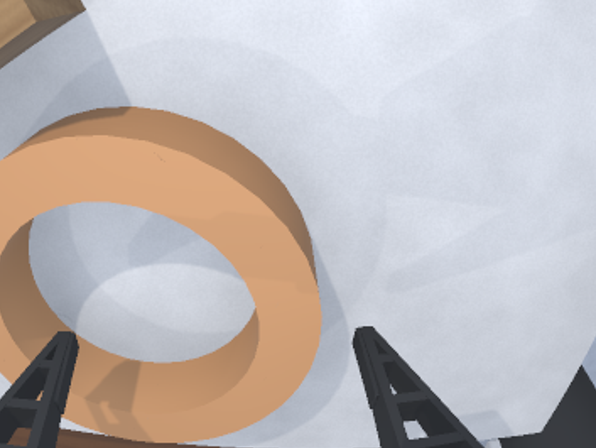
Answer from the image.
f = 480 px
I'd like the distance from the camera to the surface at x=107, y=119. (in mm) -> Approx. 107 millimeters.
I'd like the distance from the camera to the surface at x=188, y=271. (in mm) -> Approx. 143 millimeters.
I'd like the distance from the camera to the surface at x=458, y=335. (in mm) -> Approx. 162 millimeters.
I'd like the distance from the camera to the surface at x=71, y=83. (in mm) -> Approx. 113 millimeters.
